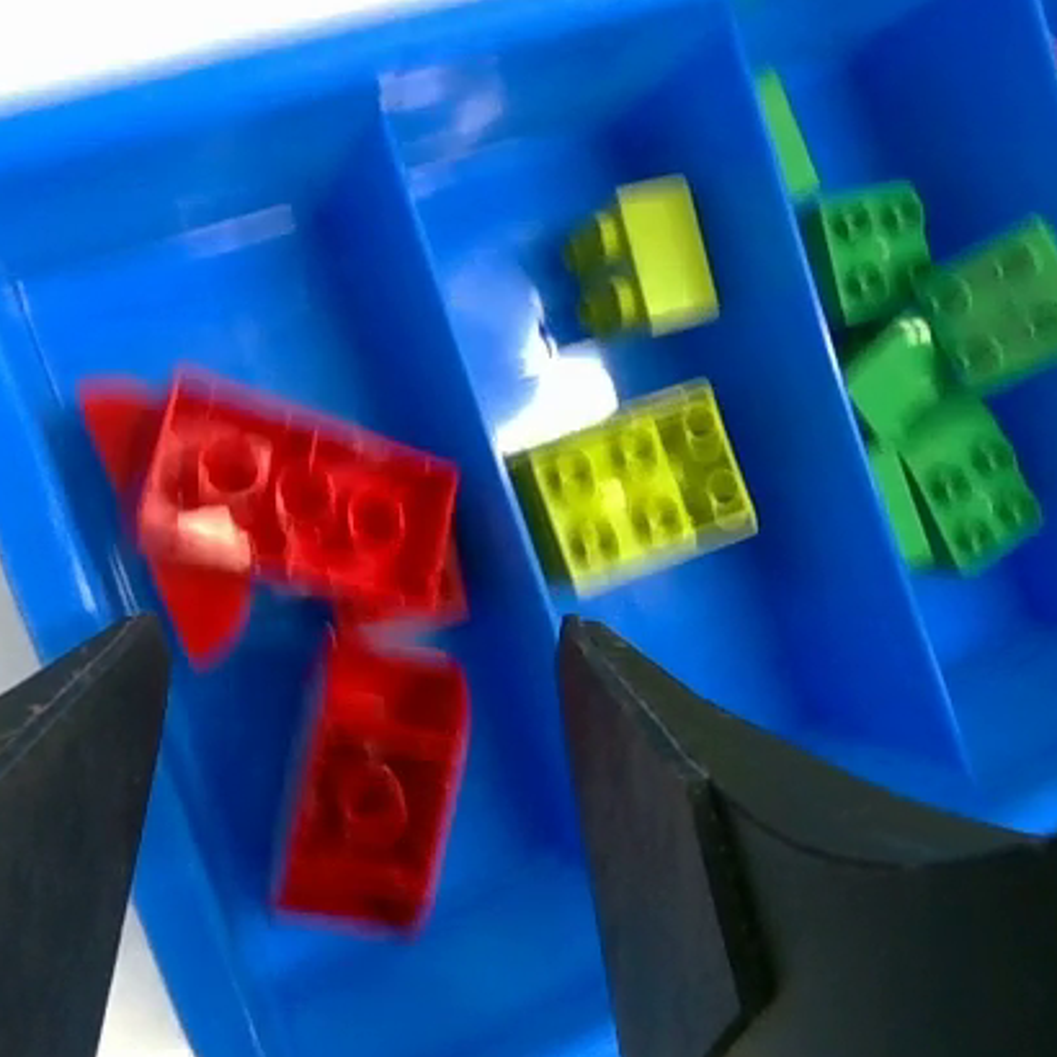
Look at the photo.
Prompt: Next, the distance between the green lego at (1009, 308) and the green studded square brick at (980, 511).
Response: Around 5.8 centimetres.

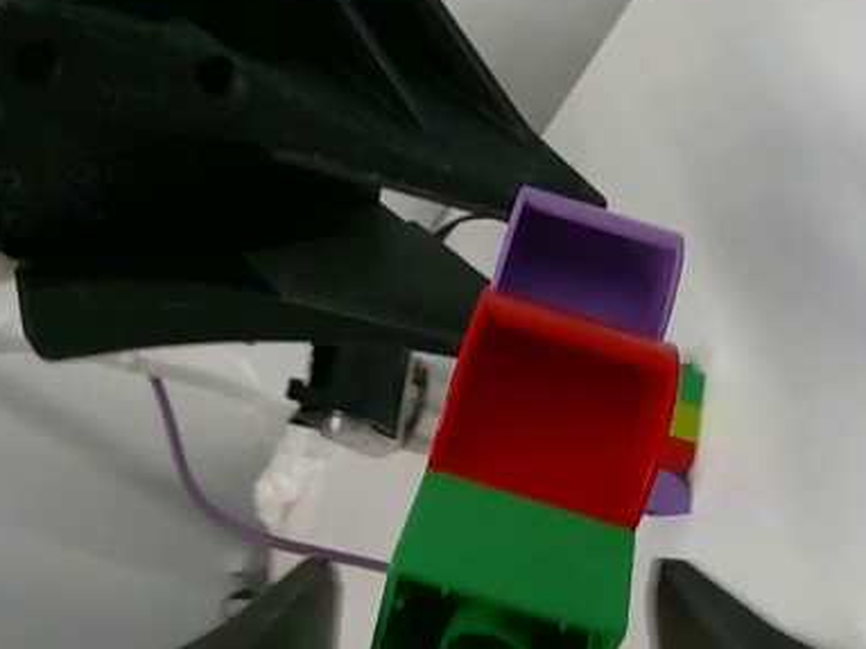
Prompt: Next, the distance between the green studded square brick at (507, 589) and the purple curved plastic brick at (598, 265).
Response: Around 7.1 centimetres.

